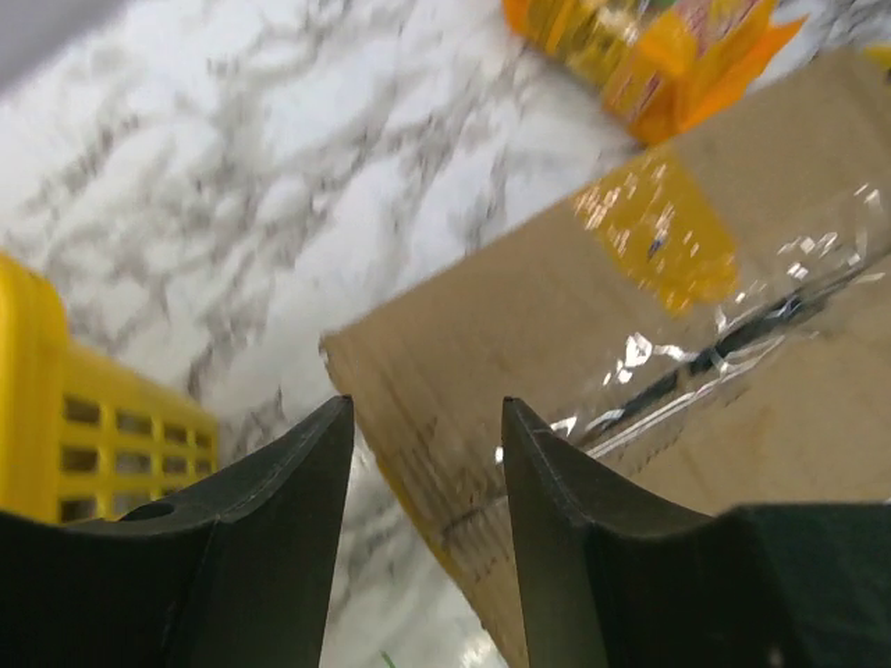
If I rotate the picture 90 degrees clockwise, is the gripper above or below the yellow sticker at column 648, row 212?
above
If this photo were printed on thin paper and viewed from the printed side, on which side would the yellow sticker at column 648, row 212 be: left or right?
right
